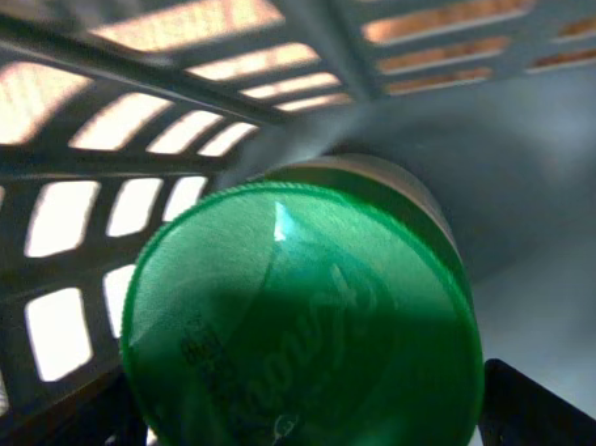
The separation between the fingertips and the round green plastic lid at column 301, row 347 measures 2 centimetres.
